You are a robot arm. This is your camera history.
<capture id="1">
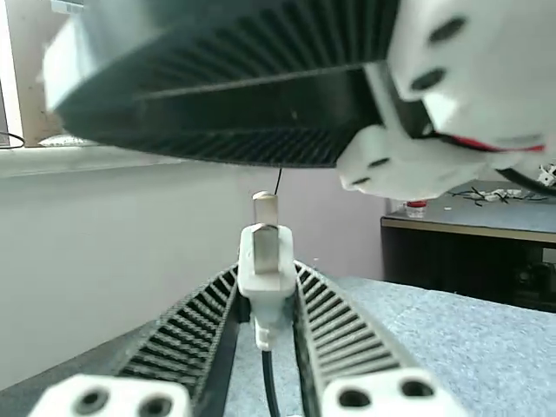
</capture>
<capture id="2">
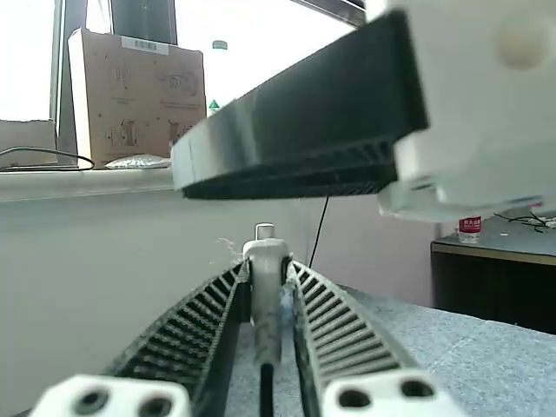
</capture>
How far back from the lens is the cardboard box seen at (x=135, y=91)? I'd estimate 56.2 centimetres.
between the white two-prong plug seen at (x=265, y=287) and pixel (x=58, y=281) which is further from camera That would be pixel (x=58, y=281).
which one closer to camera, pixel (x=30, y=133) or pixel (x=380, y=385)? Pixel (x=380, y=385) is the nearer one.
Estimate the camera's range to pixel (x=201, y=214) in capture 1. That's 64.4 centimetres.
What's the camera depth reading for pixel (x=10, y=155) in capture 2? Pixel (x=10, y=155) in capture 2 sits about 45.4 centimetres away.
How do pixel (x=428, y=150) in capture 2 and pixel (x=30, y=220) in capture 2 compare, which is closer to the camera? Pixel (x=428, y=150) in capture 2 sits closer.
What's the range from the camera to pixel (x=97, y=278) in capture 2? Estimated at 49.0 centimetres.
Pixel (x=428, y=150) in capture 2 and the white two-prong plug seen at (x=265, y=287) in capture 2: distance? It's about 6.8 centimetres.
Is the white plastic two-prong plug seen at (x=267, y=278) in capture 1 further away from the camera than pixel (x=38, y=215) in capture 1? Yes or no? no
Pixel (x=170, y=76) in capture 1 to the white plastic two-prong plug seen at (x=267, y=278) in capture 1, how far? Roughly 6.5 centimetres.
